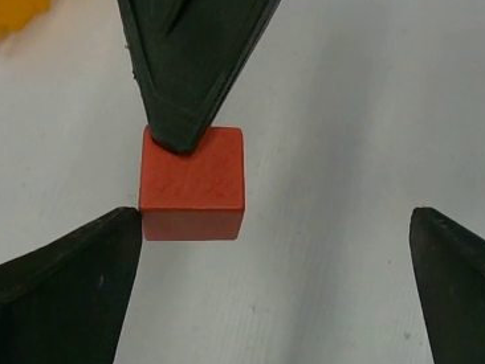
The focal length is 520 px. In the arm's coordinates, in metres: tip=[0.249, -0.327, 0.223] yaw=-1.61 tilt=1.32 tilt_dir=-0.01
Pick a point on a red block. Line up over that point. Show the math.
Red block: pixel (194, 185)
Going straight down, the gripper lands at: (308, 346)
Error right in the picture: about -0.022 m
Error up in the picture: about 0.015 m
Picture right, in the arm's axes = (cos(yaw), sin(yaw)) = (cos(-1.61), sin(-1.61)) = (-0.039, -0.999)
Picture up, in the arm's axes = (-sin(yaw), cos(yaw)) = (0.999, -0.039)
Move = error right * picture right + error up * picture up = -0.022 * (-0.039, -0.999) + 0.015 * (0.999, -0.039) = (0.016, 0.021) m
Goal = tip + move = (0.249, -0.327) + (0.016, 0.021) = (0.265, -0.306) m
Length of the move = sqrt(0.016^2 + 0.021^2) = 0.026 m
Lined up before the move (within 0.02 m)? 0.026 >= 0.02, so no
